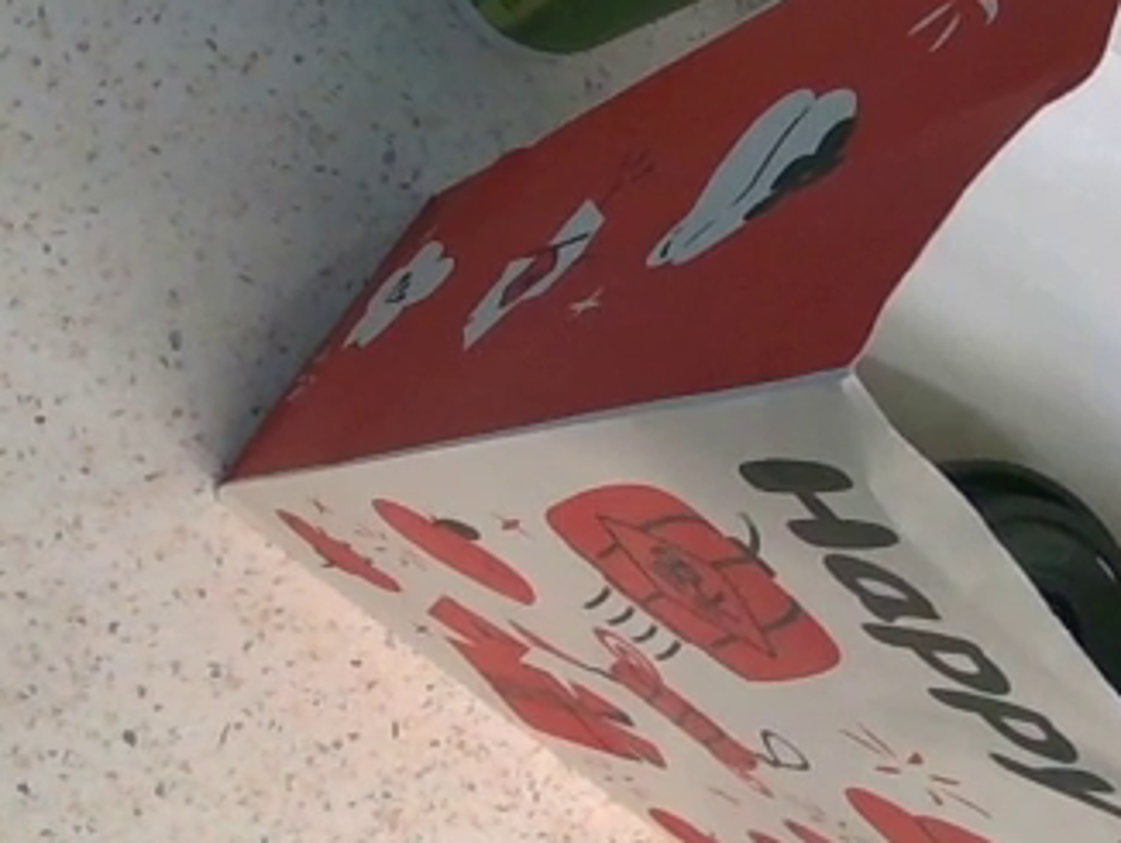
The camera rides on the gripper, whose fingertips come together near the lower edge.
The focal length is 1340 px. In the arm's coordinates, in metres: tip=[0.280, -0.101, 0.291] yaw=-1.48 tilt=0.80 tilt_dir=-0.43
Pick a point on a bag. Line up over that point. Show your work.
Bag: at (792, 225)
Spot straight below the gripper: (42, 650)
Error right in the image ≈ 0.061 m
Error up in the image ≈ 0.062 m
Image right, in the arm's axes = (cos(yaw), sin(yaw)) = (cos(-1.48), sin(-1.48)) = (0.091, -0.996)
Image up, in the arm's axes = (-sin(yaw), cos(yaw)) = (0.996, 0.091)
Move = error right · image right + error up · image up = 0.061 · (0.091, -0.996) + 0.062 · (0.996, 0.091) = (0.067, -0.055) m
Goal = tip + move = (0.280, -0.101) + (0.067, -0.055) = (0.347, -0.156) m
Length of the move = √(0.067² + (-0.055)²) = 0.087 m
Lined up already (within 0.02 m)? 0.087 ≥ 0.02, so no
